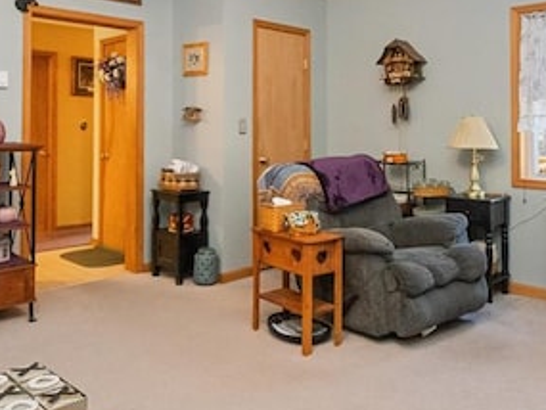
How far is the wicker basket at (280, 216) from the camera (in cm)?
323.6
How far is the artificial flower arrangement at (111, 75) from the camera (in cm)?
511.7
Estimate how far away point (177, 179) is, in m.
4.480
